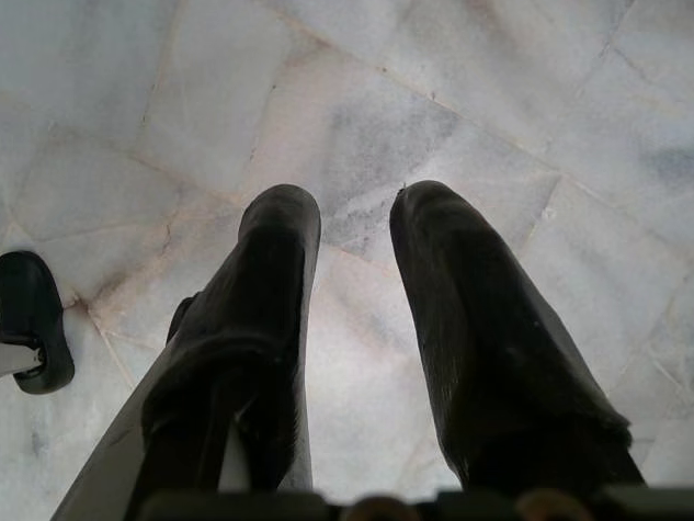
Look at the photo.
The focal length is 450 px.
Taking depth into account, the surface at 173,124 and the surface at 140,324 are 273 millimeters apart.
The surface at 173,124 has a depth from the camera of 582 millimeters.
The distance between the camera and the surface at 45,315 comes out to 577 millimeters.
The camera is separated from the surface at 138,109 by 575 millimeters.
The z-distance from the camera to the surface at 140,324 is 608 millimeters.
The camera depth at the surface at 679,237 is 697 millimeters.
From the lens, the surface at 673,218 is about 692 millimeters away.
